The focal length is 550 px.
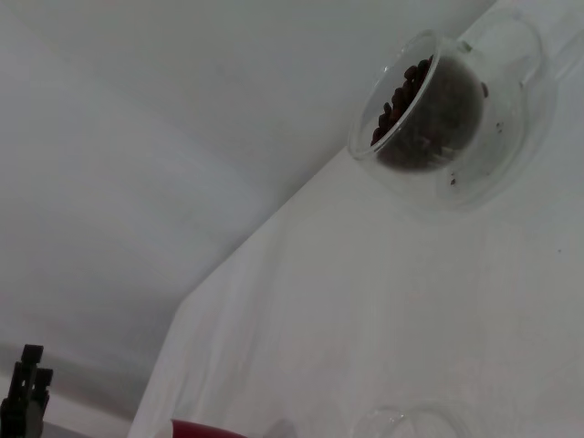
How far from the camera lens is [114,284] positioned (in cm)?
102.3

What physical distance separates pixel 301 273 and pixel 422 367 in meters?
0.243

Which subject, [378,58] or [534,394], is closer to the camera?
[534,394]

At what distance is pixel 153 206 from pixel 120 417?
3.564 ft

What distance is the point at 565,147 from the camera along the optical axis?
0.290 m

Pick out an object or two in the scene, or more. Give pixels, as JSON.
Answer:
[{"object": "glass", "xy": [474, 174]}]

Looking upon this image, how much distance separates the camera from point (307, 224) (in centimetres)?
59.0

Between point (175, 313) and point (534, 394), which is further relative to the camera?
point (175, 313)

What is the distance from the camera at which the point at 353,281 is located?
433 mm

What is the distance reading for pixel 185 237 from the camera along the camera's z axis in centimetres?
85.0

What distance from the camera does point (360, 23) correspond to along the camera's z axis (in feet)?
1.661

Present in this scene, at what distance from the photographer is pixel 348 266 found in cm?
45.3

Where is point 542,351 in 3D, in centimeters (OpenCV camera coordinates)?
(10.5, 5.7, 24.1)

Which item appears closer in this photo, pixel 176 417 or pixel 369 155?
pixel 369 155

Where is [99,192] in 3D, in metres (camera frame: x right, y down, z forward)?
(-0.286, -0.041, 0.803)

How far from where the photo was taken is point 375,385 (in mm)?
339

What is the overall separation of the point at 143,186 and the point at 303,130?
0.271 m

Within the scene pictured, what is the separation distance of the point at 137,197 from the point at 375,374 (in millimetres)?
545
